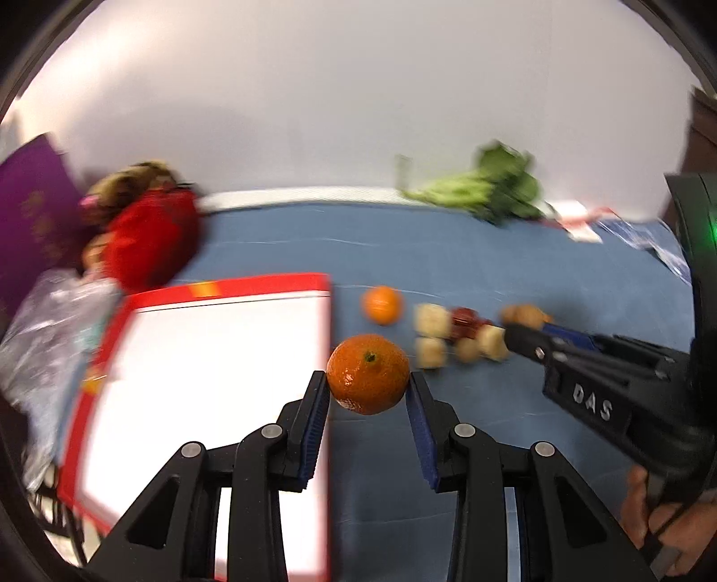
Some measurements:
How wide is the tangerine near (367, 370) from the gripper's point of view?
Answer: 0.033 m
Work out how far the red drawstring cloth pouch near (155, 233) is from the tangerine near (367, 370).
(a) 0.174 m (b) 0.636 m (c) 0.332 m
Answer: (c) 0.332 m
Order the red drawstring cloth pouch near (155, 233) and the tangerine near (367, 370) by distance to the camera: which is closest?
(a) the tangerine (b) the red drawstring cloth pouch
Answer: (a) the tangerine
